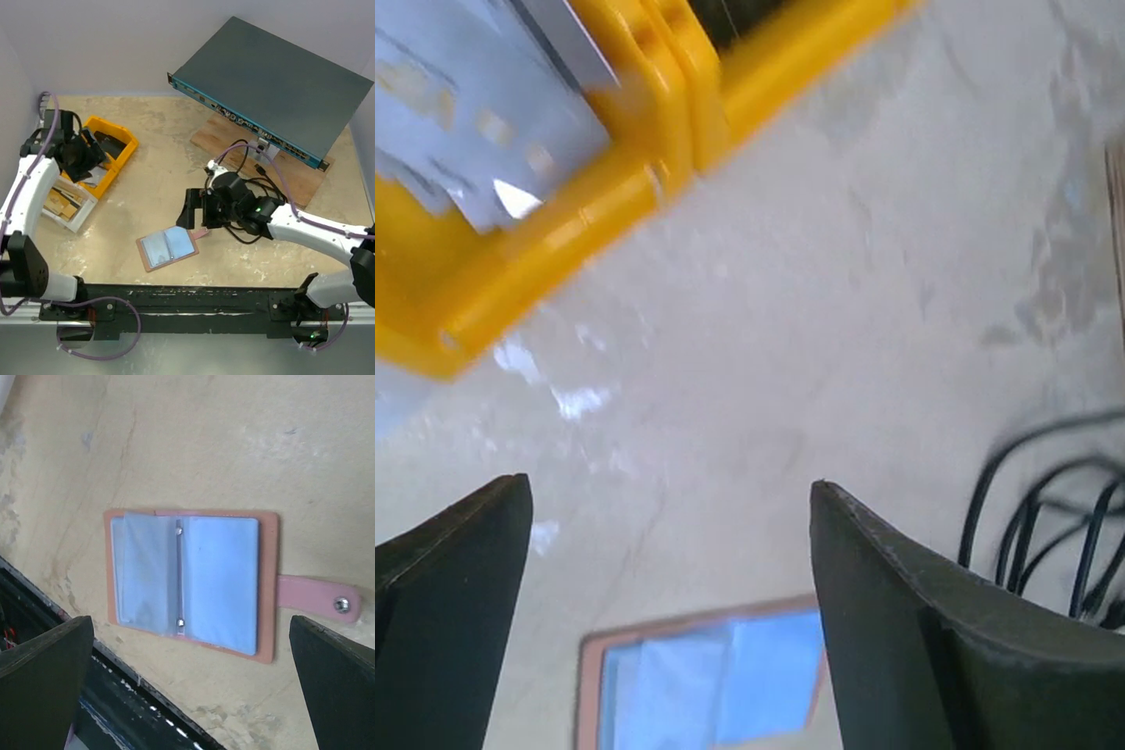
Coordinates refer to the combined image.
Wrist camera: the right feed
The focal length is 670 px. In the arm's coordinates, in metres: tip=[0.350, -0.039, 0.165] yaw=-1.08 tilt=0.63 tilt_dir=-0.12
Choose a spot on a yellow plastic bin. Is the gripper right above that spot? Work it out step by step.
Yellow plastic bin: pixel (594, 186)
Spot straight below the gripper: (539, 325)
Offset right in the picture: about 0.016 m
Offset up in the picture: about 0.058 m
Picture right, in the arm's axes = (cos(yaw), sin(yaw)) = (cos(-1.08), sin(-1.08)) = (0.471, -0.882)
Picture up, in the arm's axes = (-sin(yaw), cos(yaw)) = (0.882, 0.471)
Move = offset right * picture right + offset up * picture up = 0.016 * (0.471, -0.882) + 0.058 * (0.882, 0.471) = (0.059, 0.013) m
Goal = tip + move = (0.350, -0.039) + (0.059, 0.013) = (0.409, -0.026) m
Distance to move = sqrt(0.059^2 + 0.013^2) = 0.060 m
Lined up (within 0.02 m)? 0.060 >= 0.02, so no
